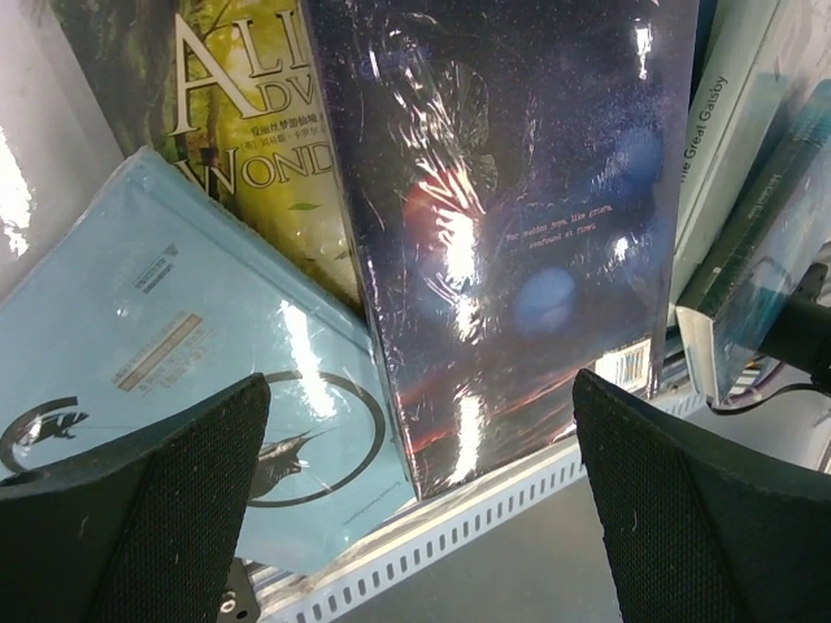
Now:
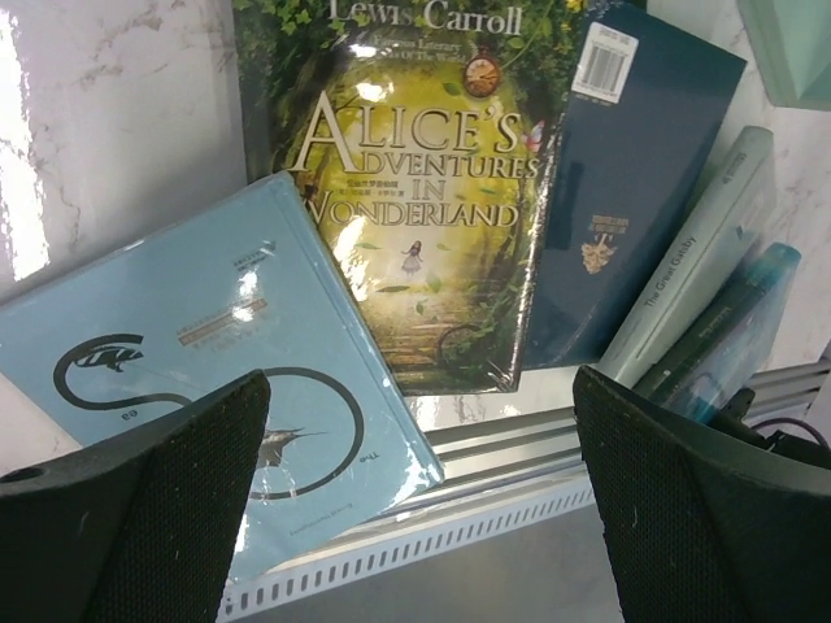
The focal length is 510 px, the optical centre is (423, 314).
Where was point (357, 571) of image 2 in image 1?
[417, 562]
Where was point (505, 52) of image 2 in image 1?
out of view
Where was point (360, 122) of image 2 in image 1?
[240, 45]
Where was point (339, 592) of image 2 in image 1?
[403, 586]
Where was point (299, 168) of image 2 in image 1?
[184, 128]
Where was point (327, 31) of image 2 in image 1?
out of view
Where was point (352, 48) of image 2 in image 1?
out of view
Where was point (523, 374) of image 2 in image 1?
hidden
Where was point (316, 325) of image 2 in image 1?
[267, 318]
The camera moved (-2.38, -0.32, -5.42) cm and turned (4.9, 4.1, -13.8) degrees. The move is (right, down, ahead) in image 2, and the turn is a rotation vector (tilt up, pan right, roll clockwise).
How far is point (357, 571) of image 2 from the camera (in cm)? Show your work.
Match in image 1: (417, 562)
Lens distortion: small
Without the rotation = (417, 562) rotated by (-4.9, -4.1, 13.8) degrees = (312, 606)
Parallax in x = 312 - 357 = -45 px
Pixels from centre = 312 - 423 = -111 px
Depth = (focal length · move right - pixels from centre · move ahead) / parallax = (510 · (-2.38) - (-111) · (-5.42)) / (-45) = (-1213.8 - 601.62) / (-45) = -1815.42 / (-45) = 40.3 cm
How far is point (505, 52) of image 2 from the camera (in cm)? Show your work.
Match in image 1: out of view, so can't triangulate
Depth ≈ 22.6 cm
